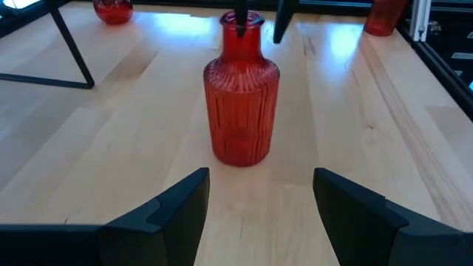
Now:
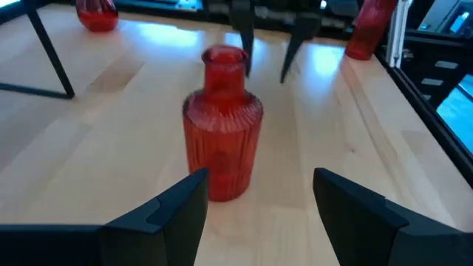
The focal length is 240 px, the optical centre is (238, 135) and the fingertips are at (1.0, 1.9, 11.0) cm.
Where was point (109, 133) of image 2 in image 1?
[127, 118]
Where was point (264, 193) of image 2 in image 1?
[279, 168]
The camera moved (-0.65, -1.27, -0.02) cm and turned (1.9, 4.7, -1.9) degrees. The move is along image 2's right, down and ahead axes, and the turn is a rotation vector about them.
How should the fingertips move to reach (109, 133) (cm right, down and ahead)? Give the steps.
Match in image 1: (127, 118)
Lens distortion: small
Without the rotation = (127, 118) rotated by (-1.9, -4.7, 1.9) degrees = (103, 121)
Parallax in y = 121 - 133 = -12 px
Pixels from centre = 121 - 135 = -14 px
Depth = (focal length * move down - pixels from centre * move ahead) / parallax = (240 * (-1.27) - (-14) * (-0.02)) / (-12) = (-304.8 - 0.28) / (-12) = -305.08 / (-12) = 25.4 cm
Right of the camera = (x - centre x) * depth / focal length = (109 - 238) * 25.4 / 240 = -13.7 cm
Down from the camera = (y - centre y) * depth / focal length = (133 - 135) * 25.4 / 240 = -0.2 cm
From the fingertips = (right, down, depth) - fingertips = (-13.7, -0.2, 25.4) - (1.0, 1.9, 11.0) = (-14.7, -2.1, 14.4) cm
If I closed now, would that point be between the fingertips? no
